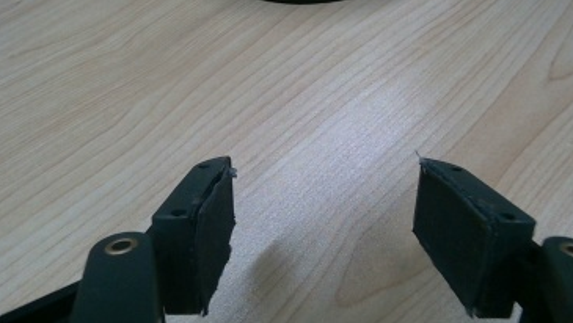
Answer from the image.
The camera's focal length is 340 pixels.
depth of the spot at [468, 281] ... 7 centimeters.
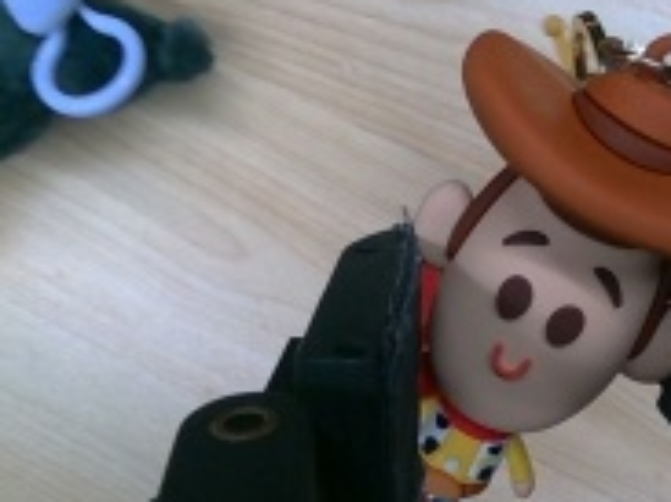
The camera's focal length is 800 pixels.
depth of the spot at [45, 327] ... 25 centimeters.
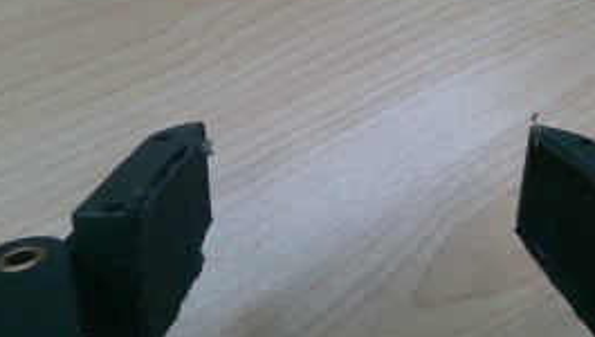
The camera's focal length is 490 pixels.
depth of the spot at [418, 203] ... 14 centimeters.
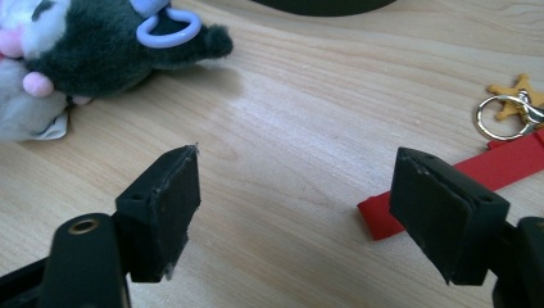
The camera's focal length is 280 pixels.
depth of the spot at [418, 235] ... 8 centimeters.
